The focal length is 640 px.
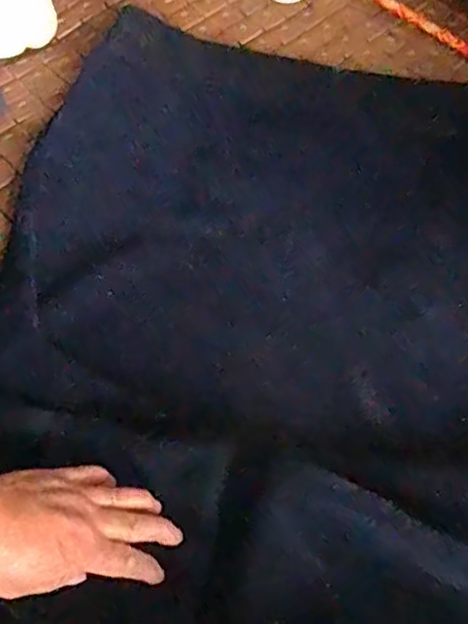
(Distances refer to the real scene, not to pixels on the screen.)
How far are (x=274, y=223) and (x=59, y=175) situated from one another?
0.724 feet

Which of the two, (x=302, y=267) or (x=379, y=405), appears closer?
(x=379, y=405)

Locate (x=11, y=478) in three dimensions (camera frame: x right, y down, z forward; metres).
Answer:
(-0.148, 0.111, 0.432)

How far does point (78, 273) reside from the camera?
586mm

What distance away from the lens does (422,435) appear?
515 mm

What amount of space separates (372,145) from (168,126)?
207 millimetres

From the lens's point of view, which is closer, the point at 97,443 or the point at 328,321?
the point at 97,443

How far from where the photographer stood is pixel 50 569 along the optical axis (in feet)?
1.321

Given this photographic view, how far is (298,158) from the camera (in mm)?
637

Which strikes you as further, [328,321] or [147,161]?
[147,161]

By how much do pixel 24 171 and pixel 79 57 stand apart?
0.588ft

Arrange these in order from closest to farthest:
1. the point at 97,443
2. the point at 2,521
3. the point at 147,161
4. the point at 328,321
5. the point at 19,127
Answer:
the point at 2,521
the point at 97,443
the point at 328,321
the point at 147,161
the point at 19,127

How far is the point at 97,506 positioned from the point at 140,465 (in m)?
0.058

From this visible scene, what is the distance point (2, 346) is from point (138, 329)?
11.6cm

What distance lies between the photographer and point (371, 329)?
0.562 metres

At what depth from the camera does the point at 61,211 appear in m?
0.616

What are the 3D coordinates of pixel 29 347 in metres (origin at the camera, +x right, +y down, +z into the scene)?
(-0.175, 0.030, 0.550)

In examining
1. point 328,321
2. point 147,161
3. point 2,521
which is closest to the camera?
point 2,521

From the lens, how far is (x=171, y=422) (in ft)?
1.685

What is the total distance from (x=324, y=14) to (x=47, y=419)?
22.91 inches

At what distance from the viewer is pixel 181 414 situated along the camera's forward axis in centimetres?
51.6

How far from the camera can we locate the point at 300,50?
752 mm

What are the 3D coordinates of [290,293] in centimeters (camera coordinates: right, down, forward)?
(5.0, -1.6, 56.5)
